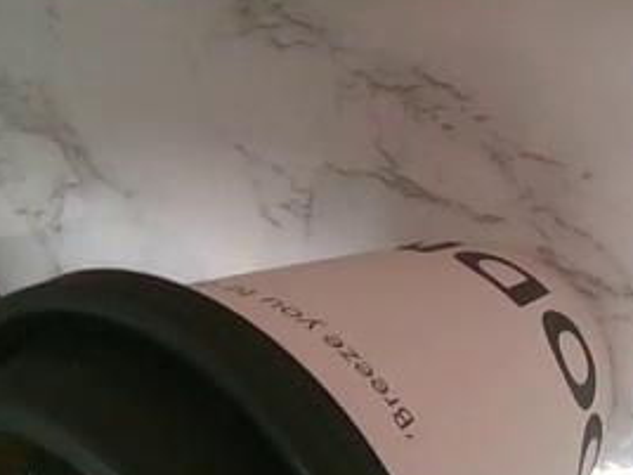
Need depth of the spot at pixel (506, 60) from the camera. 193 millimeters
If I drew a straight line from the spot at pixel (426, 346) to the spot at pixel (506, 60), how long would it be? 83 millimeters
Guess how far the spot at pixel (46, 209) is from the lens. 288 millimeters
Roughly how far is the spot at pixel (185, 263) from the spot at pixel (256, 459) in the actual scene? 157 millimeters
